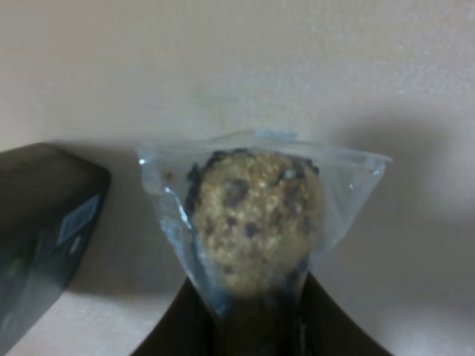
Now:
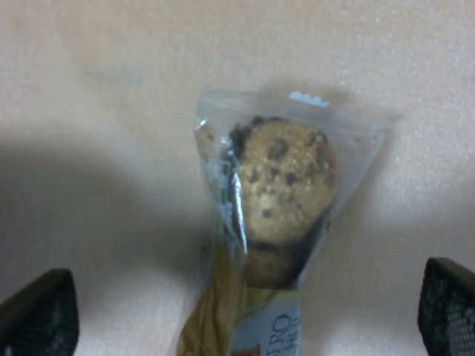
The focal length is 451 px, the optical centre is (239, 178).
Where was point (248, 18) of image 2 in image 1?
[324, 52]
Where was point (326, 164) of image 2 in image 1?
moved
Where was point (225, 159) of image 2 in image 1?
moved
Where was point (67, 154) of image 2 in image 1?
[178, 159]
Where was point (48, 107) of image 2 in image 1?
[166, 122]
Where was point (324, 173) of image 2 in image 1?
moved
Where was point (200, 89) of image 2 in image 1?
[285, 107]
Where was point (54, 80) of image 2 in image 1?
[172, 101]
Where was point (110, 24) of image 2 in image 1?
[218, 59]
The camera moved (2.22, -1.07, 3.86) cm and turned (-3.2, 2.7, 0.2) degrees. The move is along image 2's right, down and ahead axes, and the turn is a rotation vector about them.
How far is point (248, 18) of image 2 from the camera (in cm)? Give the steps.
In image 1: (324, 52)
Lens distortion: small
With the camera's turn undone = (324, 52) rotated by (3.2, -2.7, -0.2) degrees = (303, 25)
Shift in x = 303 - 248 = 55 px
Pixels from centre = 303 - 239 = 64 px
Depth = (focal length × move right - pixels from centre × move ahead) / shift = (451 × 2.22 - 64 × 3.86) / 55 = (1001.22 - 247.04) / 55 = 754.18 / 55 = 13.7 cm
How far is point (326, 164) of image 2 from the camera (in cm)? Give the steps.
In image 1: it moved, so can't triangulate
Depth by eye ≈ 12.3 cm
